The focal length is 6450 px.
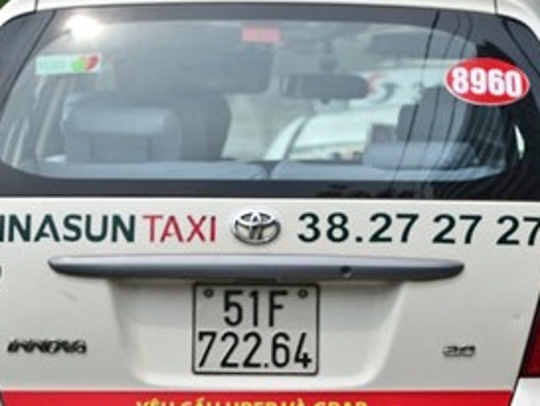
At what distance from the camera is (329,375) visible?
14.6 metres

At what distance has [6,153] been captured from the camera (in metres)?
15.1

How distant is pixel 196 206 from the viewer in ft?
48.0

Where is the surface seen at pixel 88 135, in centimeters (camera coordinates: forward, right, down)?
(1514, -43, -16)

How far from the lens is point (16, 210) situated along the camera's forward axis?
1484 cm

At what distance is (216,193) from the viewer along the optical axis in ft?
48.2

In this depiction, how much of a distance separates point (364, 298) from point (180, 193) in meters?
0.49

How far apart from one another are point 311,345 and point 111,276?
483mm

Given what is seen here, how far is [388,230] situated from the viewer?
14585 millimetres

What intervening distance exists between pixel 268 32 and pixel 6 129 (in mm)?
684

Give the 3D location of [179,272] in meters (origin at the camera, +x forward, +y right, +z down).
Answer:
(14.54, -0.21, 0.16)

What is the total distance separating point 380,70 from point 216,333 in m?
1.03

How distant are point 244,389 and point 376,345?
32 centimetres

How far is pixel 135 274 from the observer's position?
14.6 metres

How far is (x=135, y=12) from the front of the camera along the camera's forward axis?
604 inches

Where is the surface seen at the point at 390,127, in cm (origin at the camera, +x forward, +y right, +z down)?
(1512, 28, -18)

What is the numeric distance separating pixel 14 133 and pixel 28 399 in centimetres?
72

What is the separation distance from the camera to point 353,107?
1663 centimetres
